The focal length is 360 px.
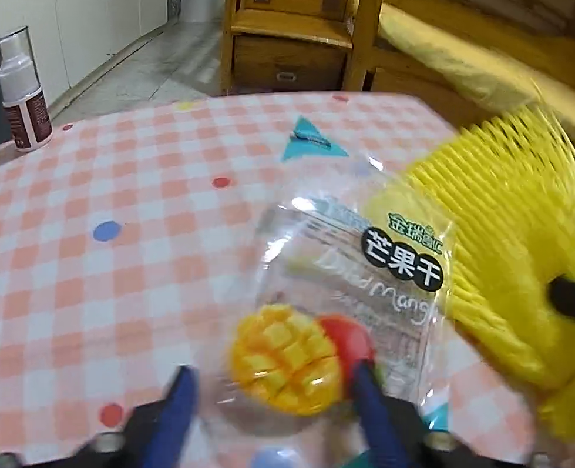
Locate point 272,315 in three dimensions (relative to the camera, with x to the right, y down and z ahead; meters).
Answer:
(-0.005, 0.028, 0.123)

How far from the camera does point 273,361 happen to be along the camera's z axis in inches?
4.46

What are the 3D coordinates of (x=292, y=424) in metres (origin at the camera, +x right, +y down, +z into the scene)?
(0.002, 0.067, 0.116)

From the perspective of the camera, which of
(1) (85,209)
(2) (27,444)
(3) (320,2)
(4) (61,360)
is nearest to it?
(2) (27,444)

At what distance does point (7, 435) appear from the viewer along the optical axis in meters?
0.09

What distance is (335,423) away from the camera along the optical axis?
118mm

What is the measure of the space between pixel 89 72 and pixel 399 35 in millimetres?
1202

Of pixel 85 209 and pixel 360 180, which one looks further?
pixel 360 180

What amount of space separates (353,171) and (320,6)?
4.458 feet

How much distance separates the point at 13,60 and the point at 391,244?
0.26 meters

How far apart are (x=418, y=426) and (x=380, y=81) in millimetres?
1243

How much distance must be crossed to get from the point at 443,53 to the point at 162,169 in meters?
1.16

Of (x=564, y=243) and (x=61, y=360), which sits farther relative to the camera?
(x=564, y=243)

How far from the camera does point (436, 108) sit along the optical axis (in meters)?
1.18

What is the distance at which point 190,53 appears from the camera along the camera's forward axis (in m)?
1.63

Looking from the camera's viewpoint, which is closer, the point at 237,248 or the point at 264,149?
the point at 237,248

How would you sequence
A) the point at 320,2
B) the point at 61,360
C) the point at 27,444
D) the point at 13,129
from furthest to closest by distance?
the point at 320,2, the point at 13,129, the point at 61,360, the point at 27,444

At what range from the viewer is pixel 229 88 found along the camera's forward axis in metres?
1.25

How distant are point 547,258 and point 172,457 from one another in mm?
179

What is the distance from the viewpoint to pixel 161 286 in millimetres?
151

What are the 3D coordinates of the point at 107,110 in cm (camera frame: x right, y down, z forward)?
(-64.5, -47.4, 115.6)

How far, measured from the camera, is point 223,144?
0.24 m

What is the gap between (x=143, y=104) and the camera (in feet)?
3.90
